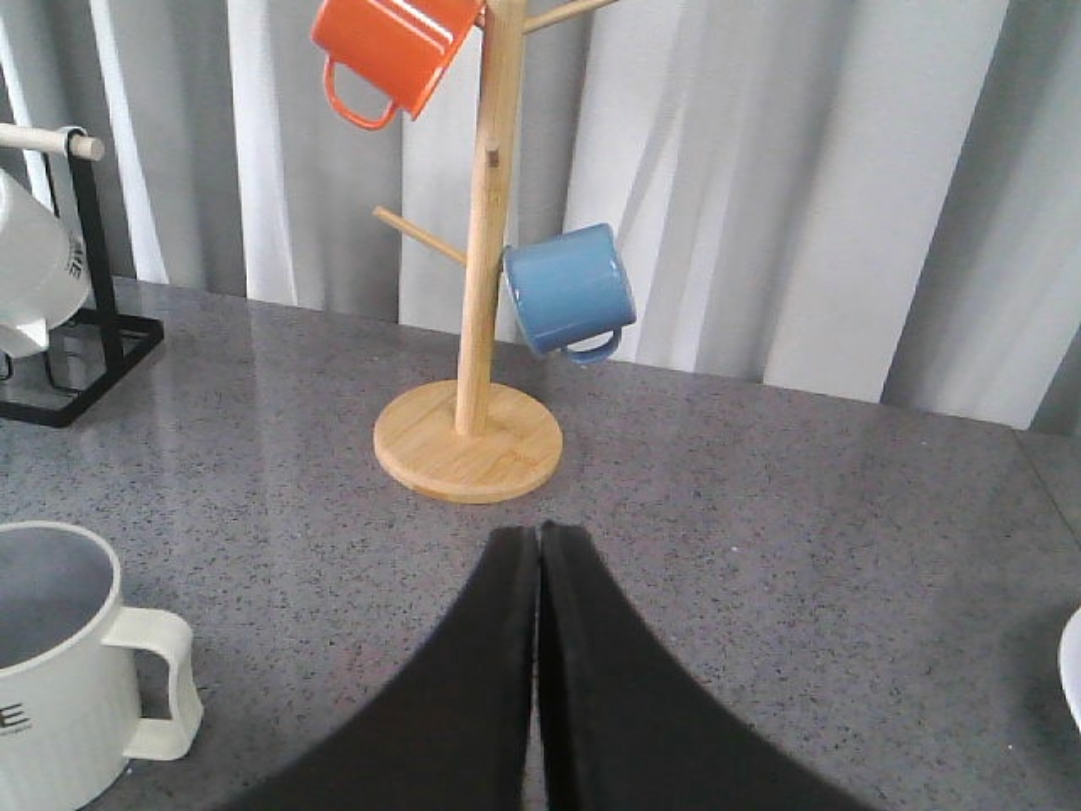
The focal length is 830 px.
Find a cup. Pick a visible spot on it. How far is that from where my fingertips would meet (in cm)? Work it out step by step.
Where the fingertips would meet: at (556, 614), depth ~ 11.7 cm
Cup: at (568, 286), depth ~ 49.1 cm
Ahead = object depth - fingertip depth = 49.1 - 11.7 = 37.4 cm
Right of the fingertips ~ 1.7 cm
Down from the fingertips ~ -9.1 cm
Distance = sqrt(ahead**2 + right**2 + down**2) = sqrt(37.4**2 + 1.7**2 + (-9.1)**2) = 38.5 cm
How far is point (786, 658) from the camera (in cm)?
45.7
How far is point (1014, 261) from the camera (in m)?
0.616
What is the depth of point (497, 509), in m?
0.534
